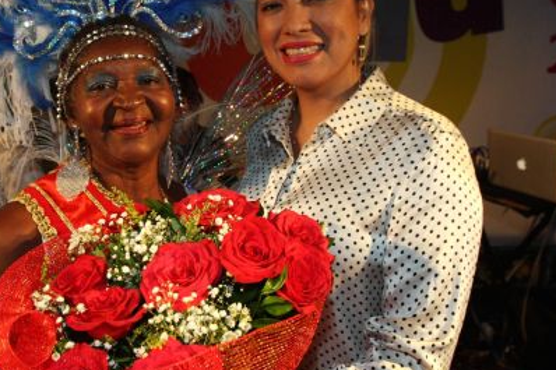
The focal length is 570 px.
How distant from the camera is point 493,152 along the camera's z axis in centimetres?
506

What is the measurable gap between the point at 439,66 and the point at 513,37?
2.70 ft

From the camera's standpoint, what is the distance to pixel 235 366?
108cm

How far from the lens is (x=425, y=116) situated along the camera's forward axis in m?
1.55

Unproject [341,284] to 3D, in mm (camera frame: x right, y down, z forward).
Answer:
(155, 254, 1526)

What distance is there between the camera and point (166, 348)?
40.0 inches

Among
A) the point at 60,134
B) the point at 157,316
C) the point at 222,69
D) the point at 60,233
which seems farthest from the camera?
the point at 222,69

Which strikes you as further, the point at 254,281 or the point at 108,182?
the point at 108,182

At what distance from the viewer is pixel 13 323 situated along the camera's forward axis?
3.61 feet

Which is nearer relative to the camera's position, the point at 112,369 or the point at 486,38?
the point at 112,369

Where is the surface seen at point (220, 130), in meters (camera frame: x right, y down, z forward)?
(-0.24, -0.22, 2.30)

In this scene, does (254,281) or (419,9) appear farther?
(419,9)

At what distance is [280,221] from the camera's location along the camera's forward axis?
127 cm

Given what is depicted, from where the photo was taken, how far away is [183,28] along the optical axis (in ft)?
6.13

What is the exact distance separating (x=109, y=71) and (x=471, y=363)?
12.8 ft

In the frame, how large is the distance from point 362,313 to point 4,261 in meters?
0.95

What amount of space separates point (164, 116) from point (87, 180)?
1.01ft

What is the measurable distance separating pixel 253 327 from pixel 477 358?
3.91 meters

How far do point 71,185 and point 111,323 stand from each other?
71 cm

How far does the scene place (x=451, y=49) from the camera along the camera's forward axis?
6.32 metres

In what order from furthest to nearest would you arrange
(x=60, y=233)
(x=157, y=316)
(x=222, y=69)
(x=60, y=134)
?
(x=222, y=69) > (x=60, y=134) > (x=60, y=233) > (x=157, y=316)

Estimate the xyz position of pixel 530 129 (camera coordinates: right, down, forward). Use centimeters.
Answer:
(269, -62, 667)

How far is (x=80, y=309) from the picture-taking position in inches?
40.7
